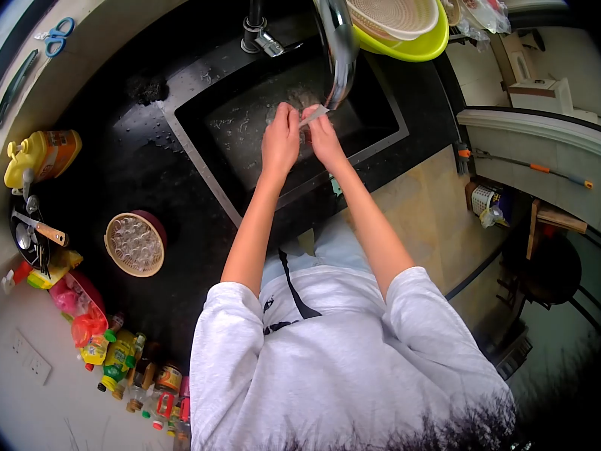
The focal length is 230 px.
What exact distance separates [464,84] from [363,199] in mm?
1662

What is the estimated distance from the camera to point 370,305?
0.463 m

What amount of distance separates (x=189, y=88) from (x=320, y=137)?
12.01 inches

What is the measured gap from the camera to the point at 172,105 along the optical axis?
39.8cm

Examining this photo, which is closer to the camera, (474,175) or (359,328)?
(359,328)

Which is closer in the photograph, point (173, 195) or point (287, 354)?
point (287, 354)

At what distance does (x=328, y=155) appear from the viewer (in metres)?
0.396

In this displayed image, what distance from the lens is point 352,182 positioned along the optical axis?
1.313 feet

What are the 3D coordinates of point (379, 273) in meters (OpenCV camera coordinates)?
(0.140, 0.084, 0.385)

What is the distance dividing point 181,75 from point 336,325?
22.83 inches

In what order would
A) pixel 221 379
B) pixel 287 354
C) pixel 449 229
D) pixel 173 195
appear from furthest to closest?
pixel 449 229
pixel 173 195
pixel 287 354
pixel 221 379

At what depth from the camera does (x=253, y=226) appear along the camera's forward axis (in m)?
0.364

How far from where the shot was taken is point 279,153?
0.379 metres

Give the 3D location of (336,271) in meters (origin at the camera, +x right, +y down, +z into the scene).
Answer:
(0.088, 0.113, 0.562)

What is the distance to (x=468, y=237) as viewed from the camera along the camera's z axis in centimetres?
183.2

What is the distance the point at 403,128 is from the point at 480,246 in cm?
223.9

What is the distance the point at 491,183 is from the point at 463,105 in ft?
2.122

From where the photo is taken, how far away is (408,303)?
0.307 m

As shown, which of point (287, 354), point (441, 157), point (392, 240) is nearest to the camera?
point (287, 354)

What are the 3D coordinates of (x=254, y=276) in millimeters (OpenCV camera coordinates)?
(-75, 82, 366)

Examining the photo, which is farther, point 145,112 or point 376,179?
point 376,179

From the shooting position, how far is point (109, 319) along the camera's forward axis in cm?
51.4

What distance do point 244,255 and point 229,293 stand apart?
0.217ft
